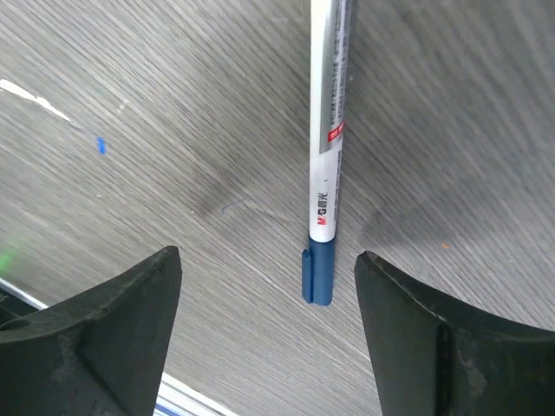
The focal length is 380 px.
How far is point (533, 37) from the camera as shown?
0.317 feet

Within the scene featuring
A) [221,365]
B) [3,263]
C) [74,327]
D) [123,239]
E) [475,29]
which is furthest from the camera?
[221,365]

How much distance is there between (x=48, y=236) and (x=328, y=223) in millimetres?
150

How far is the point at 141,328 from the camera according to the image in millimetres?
107

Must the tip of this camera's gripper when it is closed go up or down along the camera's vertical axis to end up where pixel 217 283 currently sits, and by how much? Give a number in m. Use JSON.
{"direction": "down", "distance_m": 0.020}

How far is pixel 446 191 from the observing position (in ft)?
0.434

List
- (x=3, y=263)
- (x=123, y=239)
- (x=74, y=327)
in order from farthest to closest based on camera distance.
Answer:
(x=3, y=263) > (x=123, y=239) > (x=74, y=327)

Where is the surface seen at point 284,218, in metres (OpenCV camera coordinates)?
(0.003, 0.005, 0.156)

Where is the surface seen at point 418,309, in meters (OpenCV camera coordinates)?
(0.032, 0.023, 0.086)

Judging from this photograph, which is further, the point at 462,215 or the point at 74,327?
the point at 462,215

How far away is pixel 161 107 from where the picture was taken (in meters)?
0.132

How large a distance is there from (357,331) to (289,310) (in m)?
0.038

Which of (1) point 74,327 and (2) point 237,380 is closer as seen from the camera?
(1) point 74,327

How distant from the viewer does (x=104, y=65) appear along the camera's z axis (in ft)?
0.411

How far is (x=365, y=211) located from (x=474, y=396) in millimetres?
87

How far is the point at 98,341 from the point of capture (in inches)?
3.15

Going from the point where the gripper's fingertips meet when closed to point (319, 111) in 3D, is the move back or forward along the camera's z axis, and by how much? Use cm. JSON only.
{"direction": "back", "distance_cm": 3.5}

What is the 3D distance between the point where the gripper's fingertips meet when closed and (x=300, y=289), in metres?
0.044

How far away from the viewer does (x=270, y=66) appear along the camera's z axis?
11.5 cm

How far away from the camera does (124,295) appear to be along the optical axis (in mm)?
95

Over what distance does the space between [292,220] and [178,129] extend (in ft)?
0.188

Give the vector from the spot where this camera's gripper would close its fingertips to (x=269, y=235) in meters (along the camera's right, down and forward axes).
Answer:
(0.001, -0.008, 0.014)

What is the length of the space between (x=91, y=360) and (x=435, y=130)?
113 millimetres

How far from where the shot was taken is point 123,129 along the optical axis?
0.141 m

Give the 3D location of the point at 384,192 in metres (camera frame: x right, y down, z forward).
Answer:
(0.039, -0.006, 0.138)

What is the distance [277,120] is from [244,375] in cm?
20.2

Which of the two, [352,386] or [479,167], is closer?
[479,167]
